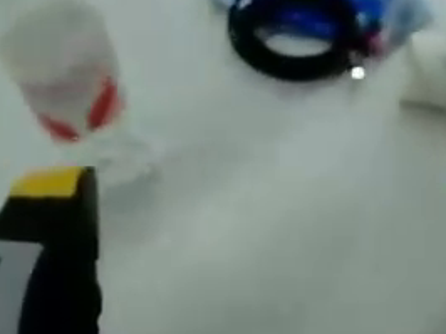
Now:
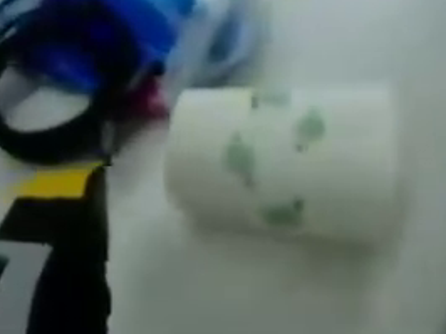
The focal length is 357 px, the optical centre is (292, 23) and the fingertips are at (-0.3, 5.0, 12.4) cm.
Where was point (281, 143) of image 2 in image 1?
out of view
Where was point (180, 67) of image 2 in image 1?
[387, 25]
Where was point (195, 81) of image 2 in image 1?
[394, 33]
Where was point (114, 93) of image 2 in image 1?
[348, 36]
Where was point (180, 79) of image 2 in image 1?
[387, 32]
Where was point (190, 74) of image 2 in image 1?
[391, 30]
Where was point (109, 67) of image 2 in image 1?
[341, 21]
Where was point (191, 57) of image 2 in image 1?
[392, 20]
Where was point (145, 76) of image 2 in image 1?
[367, 28]
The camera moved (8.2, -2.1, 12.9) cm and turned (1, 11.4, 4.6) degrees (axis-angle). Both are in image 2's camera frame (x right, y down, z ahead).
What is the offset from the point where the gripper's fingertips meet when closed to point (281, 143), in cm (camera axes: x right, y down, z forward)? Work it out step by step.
Match in image 1: out of view, so can't triangulate
Depth ~ 11.7 cm
Right of the camera ~ -0.4 cm
Down from the camera ~ 4.1 cm
From the fingertips = (right, down, depth) - fingertips = (-0.4, 4.1, 11.7) - (-0.3, 5.0, 12.4) = (-0.1, -0.9, -0.7) cm
Is that point where the fingertips would close? yes
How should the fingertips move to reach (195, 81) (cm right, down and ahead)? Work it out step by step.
Match in image 1: (394, 33)
Lens distortion: small
Without the rotation = (394, 33) rotated by (-1, -11.4, -4.6) degrees = (321, 34)
Parallax in x = 321 - 195 = 126 px
Pixels from centre = 321 - 292 = 29 px
Depth = (focal length * move right - pixels from centre * move ahead) / parallax = (357 * 8.2 - 29 * 12.9) / 126 = (2927.4 - 374.1) / 126 = 2553.3 / 126 = 20.3 cm
Right of the camera ~ -5.7 cm
Down from the camera ~ 3.4 cm
From the fingertips = (right, down, depth) - fingertips = (-5.7, 3.4, 20.3) - (-0.3, 5.0, 12.4) = (-5.4, -1.6, 7.9) cm
Is that point where the fingertips would close? no
